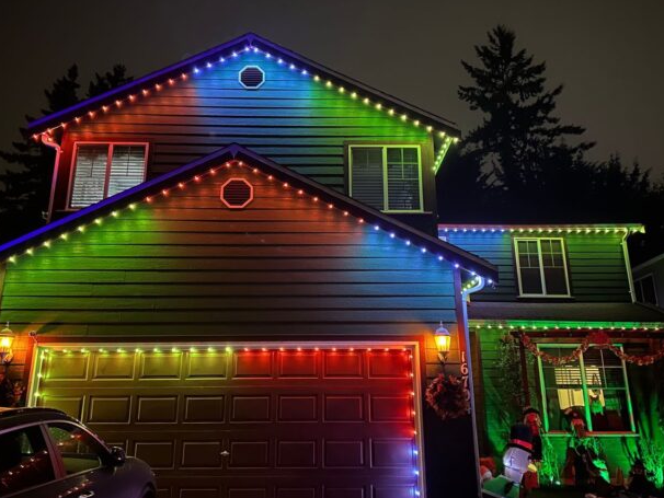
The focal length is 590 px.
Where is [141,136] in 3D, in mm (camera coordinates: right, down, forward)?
(-3891, -2311, 11925)

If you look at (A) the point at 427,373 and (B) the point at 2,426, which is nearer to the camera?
(B) the point at 2,426

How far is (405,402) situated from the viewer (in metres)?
8.95

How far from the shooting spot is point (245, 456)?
28.4ft

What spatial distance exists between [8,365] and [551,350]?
11.7 m

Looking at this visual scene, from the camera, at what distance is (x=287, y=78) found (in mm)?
12380

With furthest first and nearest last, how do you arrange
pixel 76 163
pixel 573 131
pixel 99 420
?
pixel 573 131 > pixel 76 163 > pixel 99 420

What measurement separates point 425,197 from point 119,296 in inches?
240

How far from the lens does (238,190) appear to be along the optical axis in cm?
940

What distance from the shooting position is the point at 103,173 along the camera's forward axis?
11774 mm

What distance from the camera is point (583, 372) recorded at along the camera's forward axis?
562 inches

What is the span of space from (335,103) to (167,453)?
7.49 m

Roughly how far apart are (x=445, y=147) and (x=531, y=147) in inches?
1189

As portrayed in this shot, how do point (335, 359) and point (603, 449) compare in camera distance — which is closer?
point (335, 359)

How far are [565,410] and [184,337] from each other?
9.72 metres

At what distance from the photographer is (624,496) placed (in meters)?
6.75

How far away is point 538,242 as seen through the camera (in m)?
16.5

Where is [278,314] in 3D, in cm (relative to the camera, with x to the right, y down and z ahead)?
(-81, 100, 895)

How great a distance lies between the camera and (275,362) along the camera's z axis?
9024 mm

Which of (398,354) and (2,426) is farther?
(398,354)

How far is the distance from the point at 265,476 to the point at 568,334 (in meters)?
8.54

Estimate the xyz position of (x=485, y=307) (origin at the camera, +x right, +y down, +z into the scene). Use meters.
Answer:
(3.96, 1.49, 15.18)

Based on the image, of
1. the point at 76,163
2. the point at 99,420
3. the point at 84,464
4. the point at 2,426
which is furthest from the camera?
the point at 76,163
